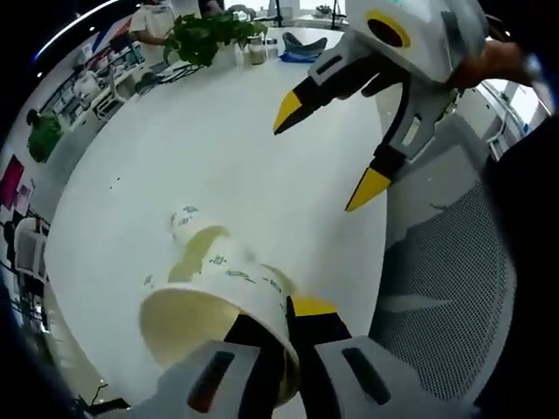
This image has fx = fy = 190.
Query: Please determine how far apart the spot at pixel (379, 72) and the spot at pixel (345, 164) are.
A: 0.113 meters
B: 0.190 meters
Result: B
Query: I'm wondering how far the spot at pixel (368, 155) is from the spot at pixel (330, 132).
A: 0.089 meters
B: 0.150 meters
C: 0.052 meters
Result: A
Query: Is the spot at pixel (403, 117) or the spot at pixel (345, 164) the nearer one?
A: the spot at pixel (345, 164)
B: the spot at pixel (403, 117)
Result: B
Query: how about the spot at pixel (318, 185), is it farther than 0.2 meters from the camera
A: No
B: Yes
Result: B
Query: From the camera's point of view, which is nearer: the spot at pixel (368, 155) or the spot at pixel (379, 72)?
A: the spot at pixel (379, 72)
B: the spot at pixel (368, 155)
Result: A
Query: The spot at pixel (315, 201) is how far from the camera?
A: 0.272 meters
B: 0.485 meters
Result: A
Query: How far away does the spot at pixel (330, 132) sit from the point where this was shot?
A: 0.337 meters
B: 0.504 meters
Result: A
